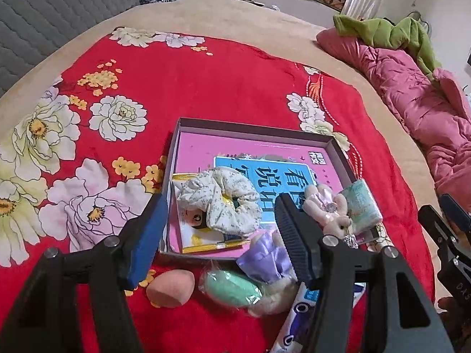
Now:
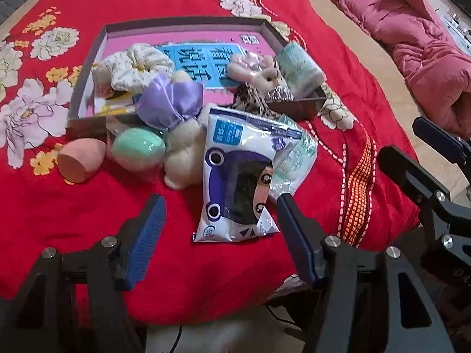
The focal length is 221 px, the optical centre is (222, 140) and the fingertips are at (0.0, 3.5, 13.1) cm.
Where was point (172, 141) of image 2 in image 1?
[267, 291]
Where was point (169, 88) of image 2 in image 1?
[275, 252]
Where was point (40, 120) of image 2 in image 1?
[114, 231]
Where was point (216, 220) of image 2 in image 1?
[289, 345]
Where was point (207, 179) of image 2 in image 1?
[290, 321]
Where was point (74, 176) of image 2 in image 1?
[163, 302]
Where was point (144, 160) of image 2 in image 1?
[241, 306]
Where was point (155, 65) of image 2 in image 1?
[245, 199]
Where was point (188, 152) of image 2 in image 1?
[276, 297]
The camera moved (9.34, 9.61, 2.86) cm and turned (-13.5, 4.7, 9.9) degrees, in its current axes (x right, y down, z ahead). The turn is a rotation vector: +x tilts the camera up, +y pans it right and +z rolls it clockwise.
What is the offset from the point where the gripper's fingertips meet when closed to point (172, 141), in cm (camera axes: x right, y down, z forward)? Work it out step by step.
Same point in image 1: (267, 291)
Lens distortion: too large to triangulate
Estimated depth ≈ 18.7 cm
Right of the camera = (x - centre x) × depth / focal length = (172 - 222) × 18.7 / 221 = -4.2 cm
Down from the camera = (y - centre y) × depth / focal length = (141 - 140) × 18.7 / 221 = 0.1 cm
From the fingertips = (right, down, depth) - fingertips = (-4.2, 0.1, 18.7) - (0.0, 3.5, 13.1) = (-4.2, -3.4, 5.6) cm
If I closed now, would that point be between the fingertips? no
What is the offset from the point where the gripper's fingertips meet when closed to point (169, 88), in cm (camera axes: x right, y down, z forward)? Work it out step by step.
Same point in image 1: (275, 252)
Lens distortion: too large to triangulate
Estimated depth ≈ 18.2 cm
Right of the camera ≈ -4.6 cm
Down from the camera ≈ -4.5 cm
From the fingertips = (right, down, depth) - fingertips = (-4.6, -4.5, 18.2) - (0.0, 3.5, 13.1) = (-4.6, -8.0, 5.1) cm
If I closed now, would that point be between the fingertips? no
